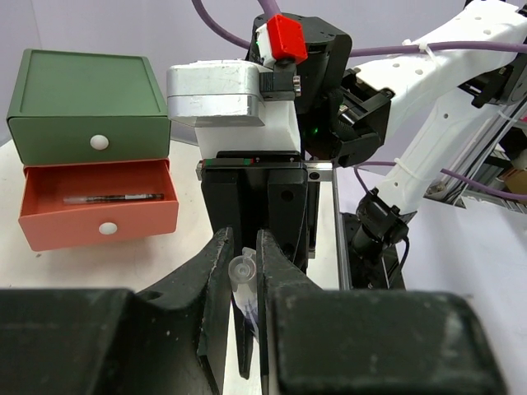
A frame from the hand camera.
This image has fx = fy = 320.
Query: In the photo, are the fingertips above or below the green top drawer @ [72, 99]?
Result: Below
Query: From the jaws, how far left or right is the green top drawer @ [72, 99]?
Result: Left 23.8 cm
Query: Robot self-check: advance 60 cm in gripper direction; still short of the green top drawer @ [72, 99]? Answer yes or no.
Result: No
